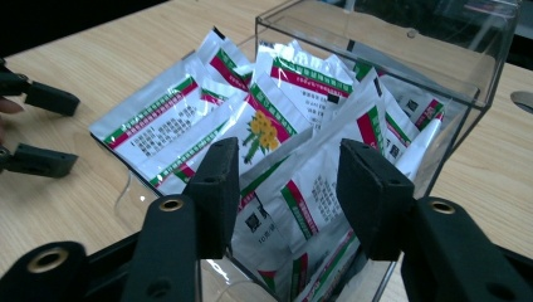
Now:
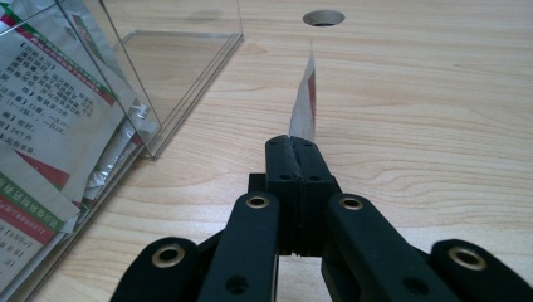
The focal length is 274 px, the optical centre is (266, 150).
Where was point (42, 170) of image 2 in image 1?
hidden
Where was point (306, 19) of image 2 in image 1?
[512, 97]
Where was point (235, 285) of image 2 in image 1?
on the gripper
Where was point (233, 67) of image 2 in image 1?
hidden
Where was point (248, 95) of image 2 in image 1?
[471, 171]
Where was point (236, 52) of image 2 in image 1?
hidden
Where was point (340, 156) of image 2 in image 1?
out of view
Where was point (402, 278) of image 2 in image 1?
on the gripper
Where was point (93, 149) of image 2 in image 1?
hidden
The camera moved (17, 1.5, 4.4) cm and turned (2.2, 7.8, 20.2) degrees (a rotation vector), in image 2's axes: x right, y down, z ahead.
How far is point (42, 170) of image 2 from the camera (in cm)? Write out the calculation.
Match in image 1: hidden, so can't triangulate
Depth ≈ 12.8 cm
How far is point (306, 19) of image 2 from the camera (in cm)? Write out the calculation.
Match in image 1: (512, 97)
Lens distortion: small
With the camera's turn undone = (512, 97) rotated by (-2.2, -7.8, -20.2) degrees = (423, 45)
Parallax in x = 423 - 306 = 117 px
Pixels from centre = 423 - 266 = 157 px
Depth = (focal length · move right - pixels from centre · move ahead) / parallax = (274 · 17 - 157 · 4.4) / 117 = (4658 - 690.8) / 117 = 3967.2 / 117 = 33.9 cm
